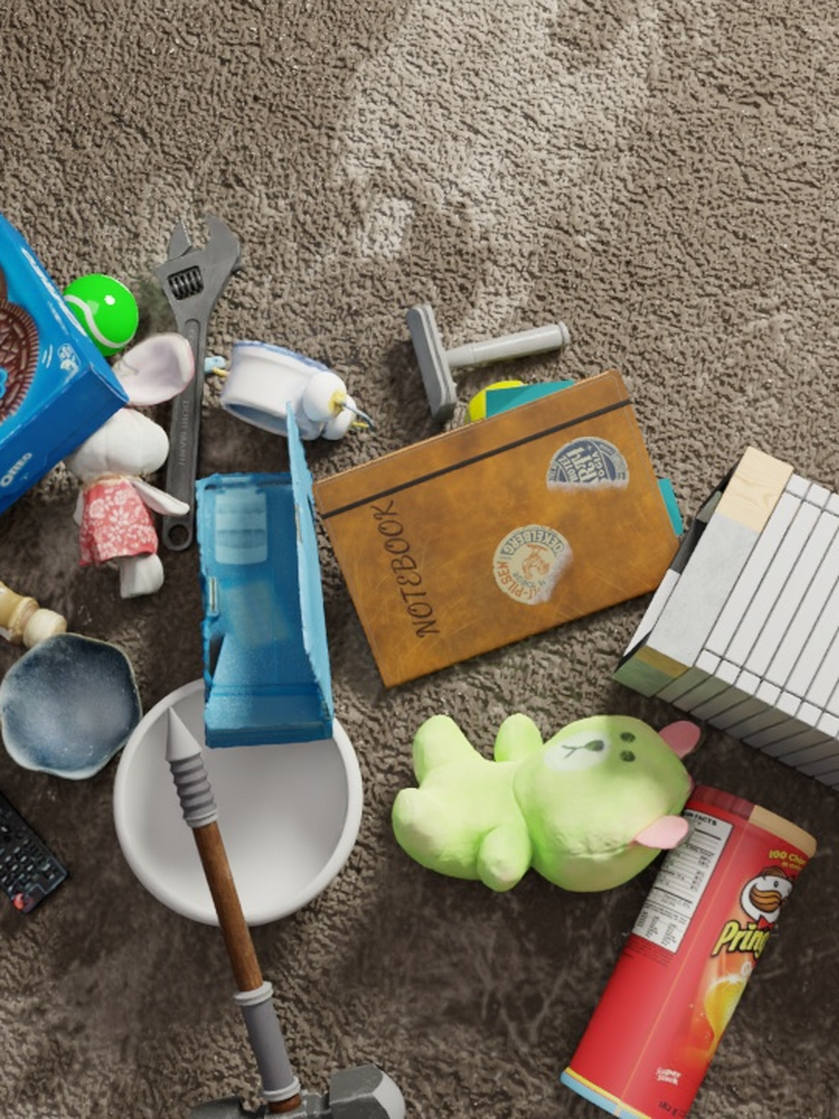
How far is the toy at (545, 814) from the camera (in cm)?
96.3
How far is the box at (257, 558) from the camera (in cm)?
99.6
